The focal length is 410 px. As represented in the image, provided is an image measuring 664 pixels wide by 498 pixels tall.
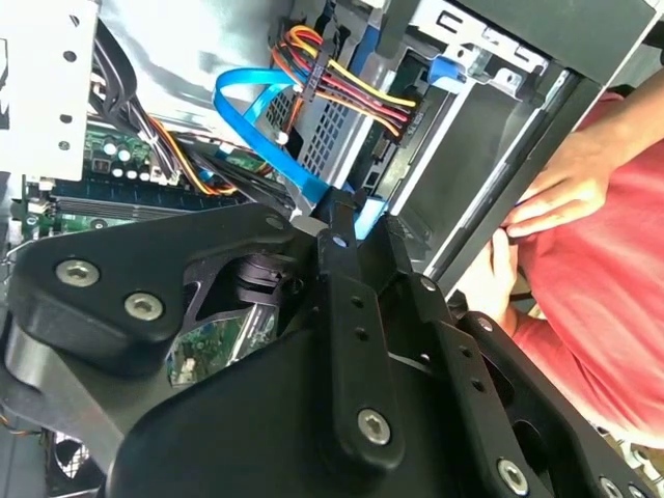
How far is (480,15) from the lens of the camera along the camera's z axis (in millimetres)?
157

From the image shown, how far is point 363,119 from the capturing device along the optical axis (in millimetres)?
200

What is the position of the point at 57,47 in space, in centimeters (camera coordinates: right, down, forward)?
(-8.1, -5.9, 12.1)

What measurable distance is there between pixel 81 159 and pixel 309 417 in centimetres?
12.8

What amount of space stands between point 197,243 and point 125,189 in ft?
0.795

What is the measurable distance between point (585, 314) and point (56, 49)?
2.546ft

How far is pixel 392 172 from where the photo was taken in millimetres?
217

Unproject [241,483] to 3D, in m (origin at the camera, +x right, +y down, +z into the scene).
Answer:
(-0.012, 0.031, 0.054)

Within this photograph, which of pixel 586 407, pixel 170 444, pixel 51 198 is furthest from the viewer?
pixel 586 407

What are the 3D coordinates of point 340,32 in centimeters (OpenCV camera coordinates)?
(0.6, -11.9, 22.8)

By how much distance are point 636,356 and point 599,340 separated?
0.055 m

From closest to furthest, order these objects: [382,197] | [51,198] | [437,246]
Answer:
[382,197] → [437,246] → [51,198]

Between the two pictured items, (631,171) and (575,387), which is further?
(575,387)

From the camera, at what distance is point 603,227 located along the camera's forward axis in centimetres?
66.0

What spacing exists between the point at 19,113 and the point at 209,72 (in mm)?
189

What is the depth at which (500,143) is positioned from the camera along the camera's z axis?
23.1cm

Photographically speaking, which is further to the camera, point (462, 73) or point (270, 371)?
point (462, 73)

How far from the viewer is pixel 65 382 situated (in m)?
0.064

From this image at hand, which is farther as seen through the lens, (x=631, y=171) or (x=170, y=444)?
(x=631, y=171)

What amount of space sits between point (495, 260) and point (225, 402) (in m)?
0.498

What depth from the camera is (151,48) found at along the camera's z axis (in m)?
0.273

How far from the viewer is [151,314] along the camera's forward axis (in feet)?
0.221

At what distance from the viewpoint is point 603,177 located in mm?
471
